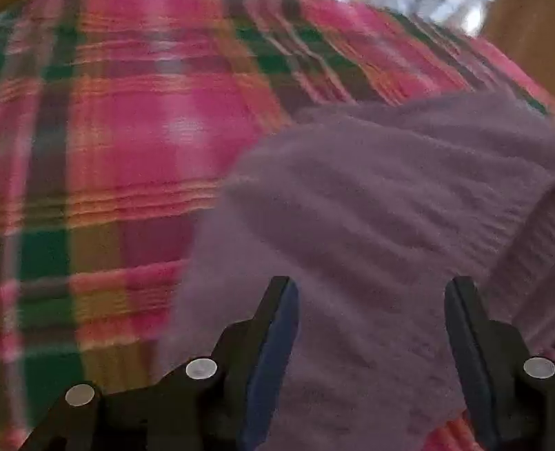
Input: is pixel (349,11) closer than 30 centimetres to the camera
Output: No.
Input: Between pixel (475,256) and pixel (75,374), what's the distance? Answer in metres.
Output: 0.195 metres.
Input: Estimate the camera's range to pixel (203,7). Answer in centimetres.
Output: 46.3 centimetres.
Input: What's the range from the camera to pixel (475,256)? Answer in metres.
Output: 0.181 metres.
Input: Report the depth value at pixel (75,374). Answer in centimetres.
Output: 17.6 centimetres.
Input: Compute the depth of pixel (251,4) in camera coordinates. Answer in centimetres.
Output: 49.3 centimetres.
